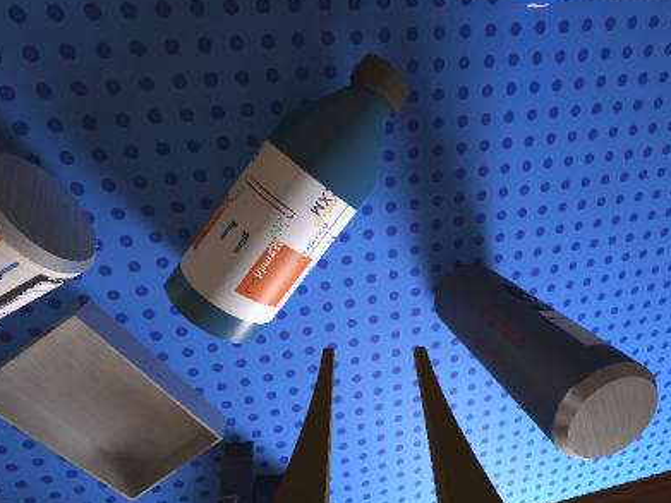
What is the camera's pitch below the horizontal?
~69°
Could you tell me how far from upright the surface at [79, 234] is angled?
~0°
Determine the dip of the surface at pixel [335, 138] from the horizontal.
~31°
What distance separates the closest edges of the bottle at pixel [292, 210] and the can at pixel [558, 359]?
~3.7 inches
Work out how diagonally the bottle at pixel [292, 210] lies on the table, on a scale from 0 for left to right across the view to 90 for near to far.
~51°
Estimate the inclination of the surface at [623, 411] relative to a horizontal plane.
~0°
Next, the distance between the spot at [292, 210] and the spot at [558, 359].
~5.5 inches
